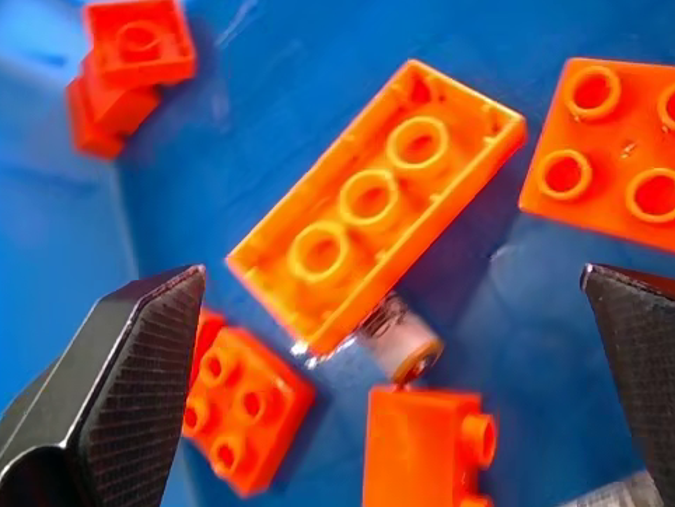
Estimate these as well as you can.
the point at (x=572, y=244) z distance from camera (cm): 11.9
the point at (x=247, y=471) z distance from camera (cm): 14.0
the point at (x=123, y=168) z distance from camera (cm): 20.4
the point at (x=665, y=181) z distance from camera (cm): 9.6
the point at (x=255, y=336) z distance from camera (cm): 15.7
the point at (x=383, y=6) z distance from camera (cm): 15.3
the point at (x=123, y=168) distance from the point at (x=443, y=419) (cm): 15.3
